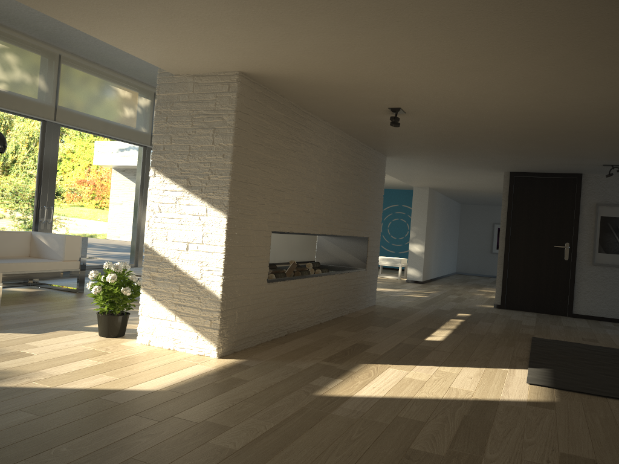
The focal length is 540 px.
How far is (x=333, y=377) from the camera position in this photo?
11.1 ft

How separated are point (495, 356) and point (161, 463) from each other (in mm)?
3127

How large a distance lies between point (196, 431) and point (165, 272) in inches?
65.5

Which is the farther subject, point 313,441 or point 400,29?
point 400,29

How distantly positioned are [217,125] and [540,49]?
2.05 metres

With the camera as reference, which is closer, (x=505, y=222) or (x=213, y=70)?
(x=213, y=70)

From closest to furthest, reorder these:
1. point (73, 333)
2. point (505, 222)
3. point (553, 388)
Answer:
point (553, 388) → point (73, 333) → point (505, 222)

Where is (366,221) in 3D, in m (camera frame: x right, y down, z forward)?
(0.68, -0.04, 6.44)

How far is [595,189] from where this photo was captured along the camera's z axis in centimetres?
719

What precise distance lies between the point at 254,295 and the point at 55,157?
4520 millimetres

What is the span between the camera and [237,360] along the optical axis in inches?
142

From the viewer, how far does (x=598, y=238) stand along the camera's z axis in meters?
7.15

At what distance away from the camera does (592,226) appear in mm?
7191

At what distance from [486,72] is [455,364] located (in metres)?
2.09

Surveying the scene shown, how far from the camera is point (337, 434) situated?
2422 millimetres

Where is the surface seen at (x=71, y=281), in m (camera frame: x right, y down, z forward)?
(-3.16, 0.75, 7.12)

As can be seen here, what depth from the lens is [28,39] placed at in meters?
6.60

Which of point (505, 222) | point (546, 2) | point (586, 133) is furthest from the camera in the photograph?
point (505, 222)

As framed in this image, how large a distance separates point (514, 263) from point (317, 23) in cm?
588

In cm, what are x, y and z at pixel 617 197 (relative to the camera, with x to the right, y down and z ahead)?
(407, -36, 709)

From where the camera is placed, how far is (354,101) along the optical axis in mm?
4222

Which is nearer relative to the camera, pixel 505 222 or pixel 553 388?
pixel 553 388

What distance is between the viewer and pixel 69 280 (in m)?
7.16
